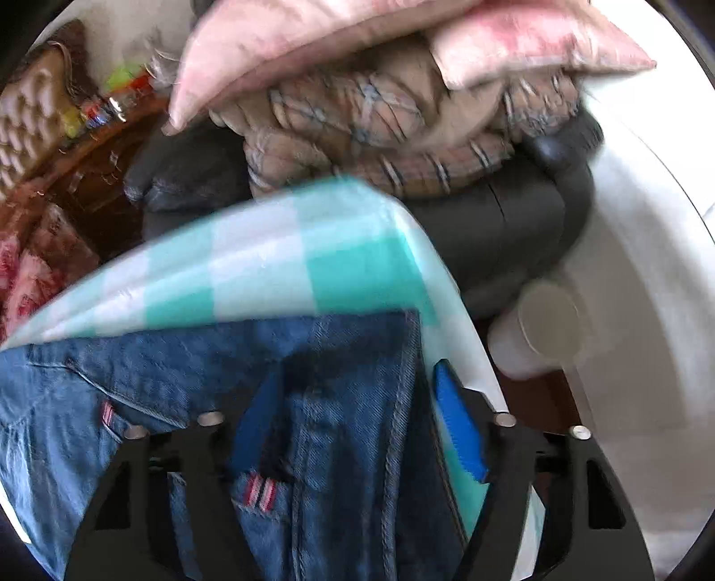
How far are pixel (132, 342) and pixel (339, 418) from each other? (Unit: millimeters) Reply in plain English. The straight-line distance between pixel (132, 342) and pixel (339, 418) is 131mm.
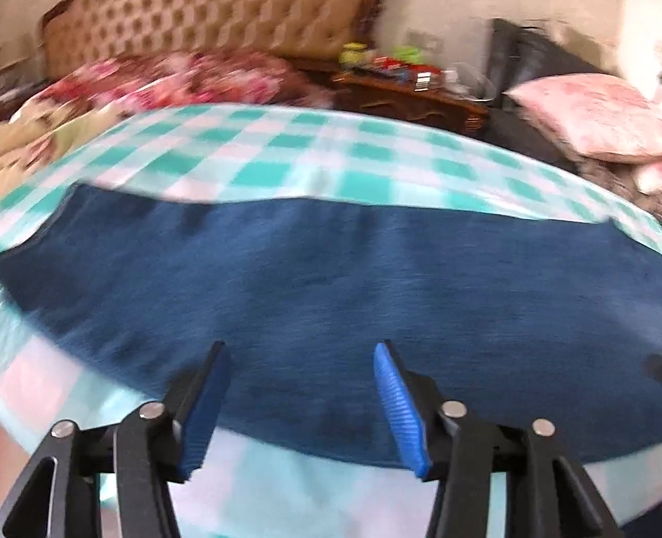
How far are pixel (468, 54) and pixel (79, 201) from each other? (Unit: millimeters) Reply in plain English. The straight-line distance between pixel (468, 54) and pixel (79, 201) is 1605mm.
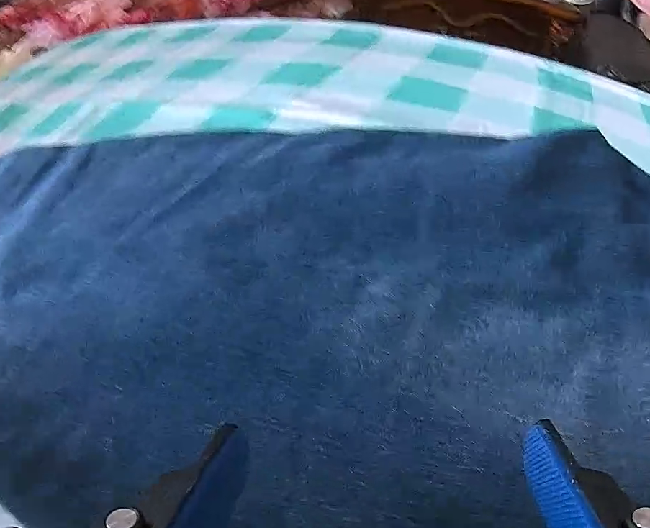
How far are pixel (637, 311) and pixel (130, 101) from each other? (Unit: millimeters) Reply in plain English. The straight-line distance between pixel (637, 311) and pixel (130, 101) is 420mm.
